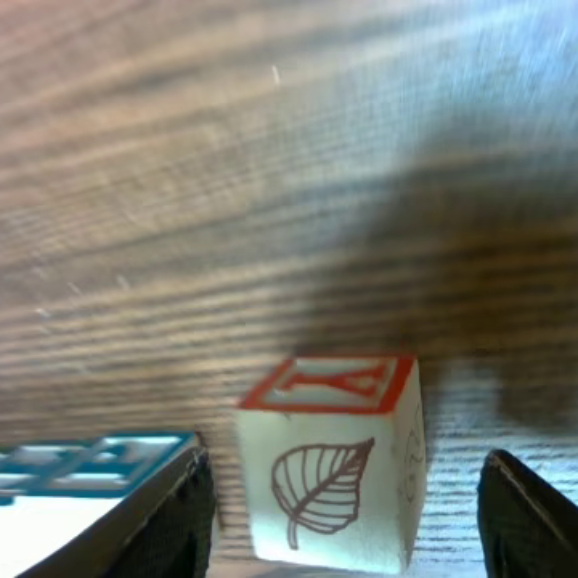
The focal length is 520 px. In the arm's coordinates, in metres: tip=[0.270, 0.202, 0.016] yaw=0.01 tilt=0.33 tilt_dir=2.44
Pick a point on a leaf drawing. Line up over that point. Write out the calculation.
Leaf drawing: at (318, 471)
Spot straight below the gripper: (342, 478)
Error right in the image ≈ -0.002 m
Error up in the image ≈ 0.005 m
Image right, in the arm's axes = (cos(yaw), sin(yaw)) = (cos(0.01), sin(0.01)) = (1.000, 0.010)
Image up, in the arm's axes = (-sin(yaw), cos(yaw)) = (-0.010, 1.000)
Move = error right * image right + error up * image up = -0.002 * (1.000, 0.010) + 0.005 * (-0.010, 1.000) = (-0.002, 0.005) m
Target = tip + move = (0.270, 0.202) + (-0.002, 0.005) = (0.268, 0.207) m
Distance to move = sqrt((-0.002)^2 + 0.005^2) = 0.005 m
Already lined up (within 0.02 m)? 0.005 < 0.02, so yes
